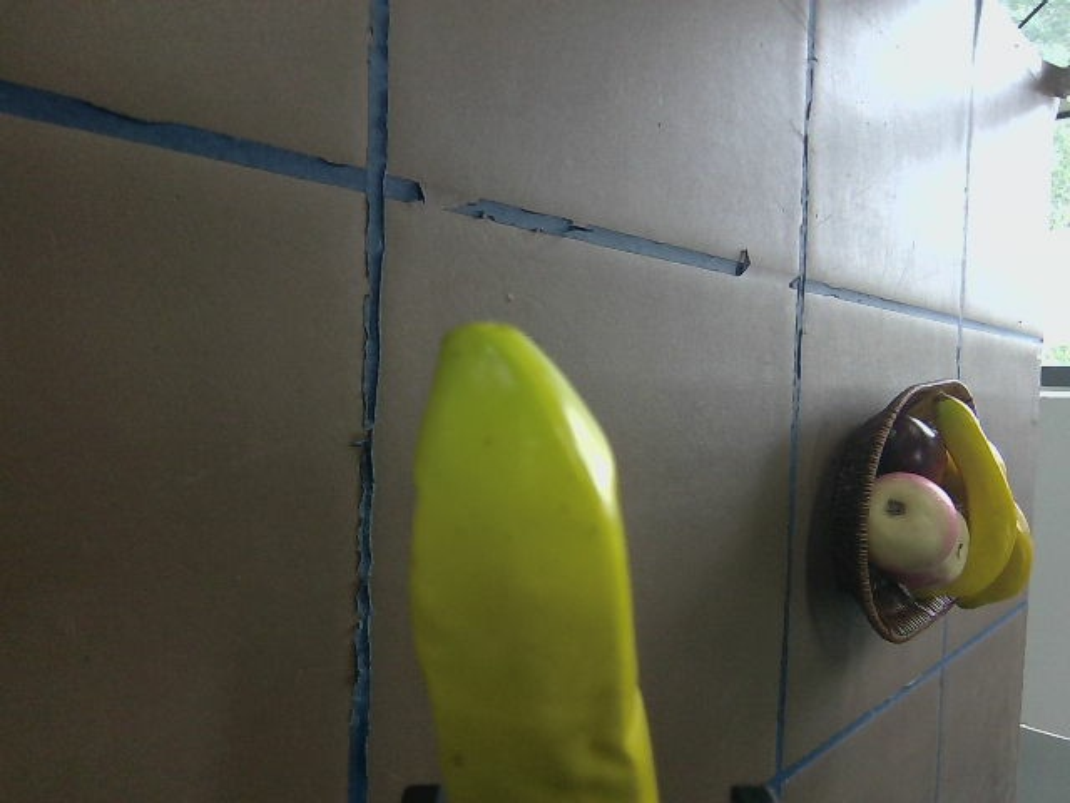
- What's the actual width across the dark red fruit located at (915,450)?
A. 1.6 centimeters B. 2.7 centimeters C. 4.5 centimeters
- C.
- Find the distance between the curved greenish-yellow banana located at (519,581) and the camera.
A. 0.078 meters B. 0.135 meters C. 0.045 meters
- B.
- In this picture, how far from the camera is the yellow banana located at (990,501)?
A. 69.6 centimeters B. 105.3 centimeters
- A.
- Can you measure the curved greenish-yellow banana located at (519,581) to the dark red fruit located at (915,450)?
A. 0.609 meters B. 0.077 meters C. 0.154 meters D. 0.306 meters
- A.
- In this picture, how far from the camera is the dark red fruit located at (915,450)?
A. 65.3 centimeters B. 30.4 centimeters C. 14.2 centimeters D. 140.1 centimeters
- A.
